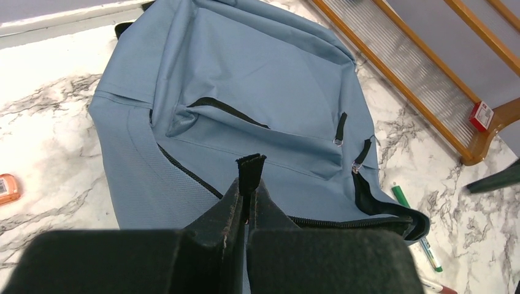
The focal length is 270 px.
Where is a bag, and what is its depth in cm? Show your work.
Location: (228, 85)
Edges: (89, 109), (372, 123)
Apparent size = sqrt((372 - 89)**2 + (123 - 109)**2) = 283 px
Physical size ~ 36.3 cm
Depth = focal length * physical size / apparent size = 270 * 36.3 / 283 = 34.6 cm
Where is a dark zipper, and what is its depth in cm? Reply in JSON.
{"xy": [206, 101], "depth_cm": 29.5}
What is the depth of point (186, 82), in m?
0.309
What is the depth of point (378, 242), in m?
0.034
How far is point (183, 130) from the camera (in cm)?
29.4
